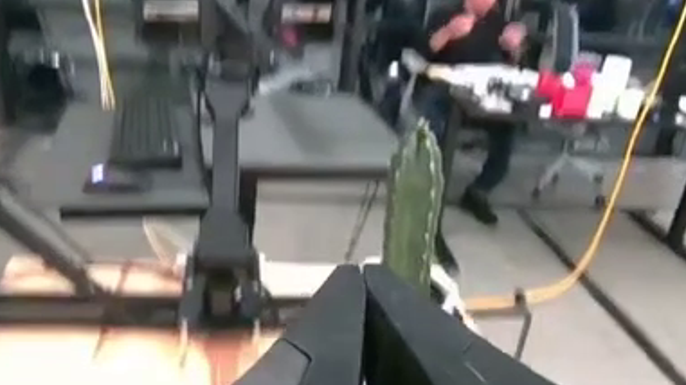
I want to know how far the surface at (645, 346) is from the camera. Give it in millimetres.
2469 mm

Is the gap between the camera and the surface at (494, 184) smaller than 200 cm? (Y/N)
N

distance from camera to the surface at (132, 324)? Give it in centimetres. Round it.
85 cm

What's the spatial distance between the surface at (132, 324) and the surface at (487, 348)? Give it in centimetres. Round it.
87 cm

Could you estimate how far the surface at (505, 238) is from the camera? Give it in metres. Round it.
3.21 m

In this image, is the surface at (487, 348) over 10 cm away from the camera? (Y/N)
N

